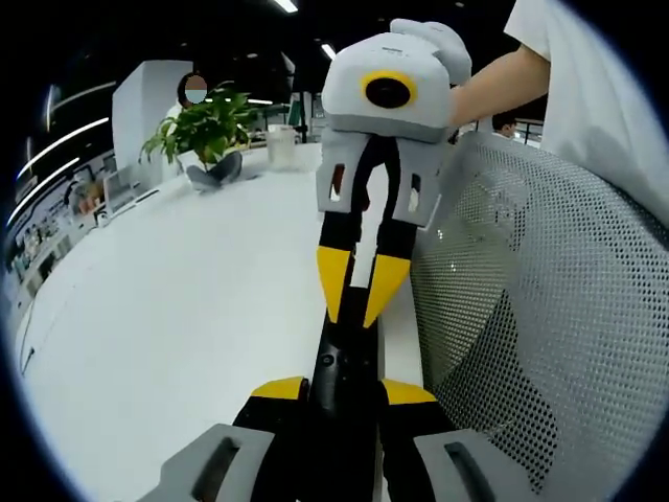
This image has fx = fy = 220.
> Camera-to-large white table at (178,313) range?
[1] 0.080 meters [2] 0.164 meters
2
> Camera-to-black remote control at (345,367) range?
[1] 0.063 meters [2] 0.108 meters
2
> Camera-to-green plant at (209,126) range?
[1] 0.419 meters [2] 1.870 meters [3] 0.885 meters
1
